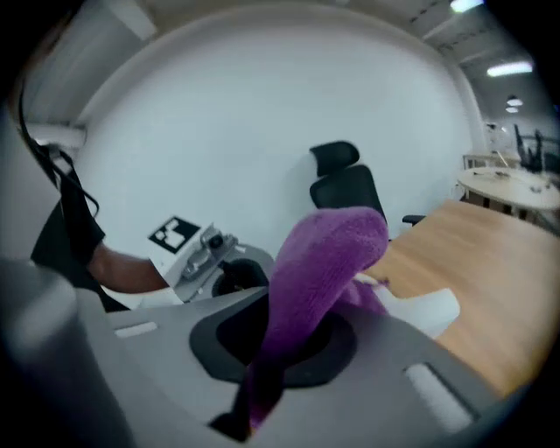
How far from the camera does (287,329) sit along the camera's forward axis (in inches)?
2.73

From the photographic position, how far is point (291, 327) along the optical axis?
2.70 inches

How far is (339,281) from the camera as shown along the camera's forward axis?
68 millimetres

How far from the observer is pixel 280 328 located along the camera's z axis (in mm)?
72

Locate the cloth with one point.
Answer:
(324, 262)
